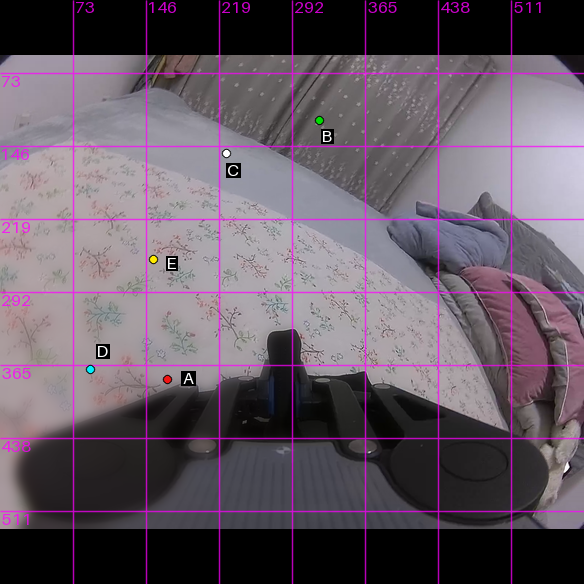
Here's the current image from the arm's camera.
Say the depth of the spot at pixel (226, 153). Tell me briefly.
0.702 m, roughly.

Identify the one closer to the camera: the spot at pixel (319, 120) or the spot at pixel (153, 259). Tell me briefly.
The spot at pixel (153, 259) is closer to the camera.

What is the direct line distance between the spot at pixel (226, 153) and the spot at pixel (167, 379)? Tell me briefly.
Around 0.712 m.

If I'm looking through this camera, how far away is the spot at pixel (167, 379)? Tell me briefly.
The camera is 0.205 m from the spot at pixel (167, 379).

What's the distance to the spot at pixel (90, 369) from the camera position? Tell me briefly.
Around 0.169 m.

